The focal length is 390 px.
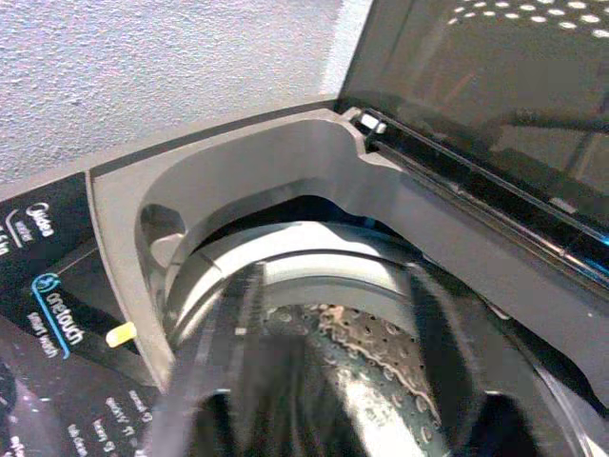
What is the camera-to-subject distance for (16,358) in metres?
0.180

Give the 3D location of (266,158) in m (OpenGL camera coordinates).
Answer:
(-0.038, 0.066, -0.387)

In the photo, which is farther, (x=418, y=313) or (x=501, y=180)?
(x=501, y=180)

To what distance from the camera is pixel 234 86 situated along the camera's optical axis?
1.732 ft

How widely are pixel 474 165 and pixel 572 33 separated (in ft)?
0.376

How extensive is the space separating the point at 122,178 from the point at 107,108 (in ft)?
0.576

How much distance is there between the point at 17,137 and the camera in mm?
372

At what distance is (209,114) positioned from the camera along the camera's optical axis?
52.5 centimetres

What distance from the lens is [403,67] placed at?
37.9 cm

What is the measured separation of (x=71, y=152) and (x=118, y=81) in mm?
93

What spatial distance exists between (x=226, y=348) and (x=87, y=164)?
0.840ft

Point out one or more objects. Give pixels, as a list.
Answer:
- perforated steel drum (382, 352)

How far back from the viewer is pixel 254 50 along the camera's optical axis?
518mm

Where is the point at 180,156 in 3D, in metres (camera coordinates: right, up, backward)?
(-0.103, 0.056, -0.318)

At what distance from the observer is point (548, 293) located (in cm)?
31.1

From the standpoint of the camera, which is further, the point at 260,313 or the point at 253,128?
the point at 253,128

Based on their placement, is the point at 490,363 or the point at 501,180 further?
the point at 501,180

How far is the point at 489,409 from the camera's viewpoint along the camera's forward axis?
69 millimetres
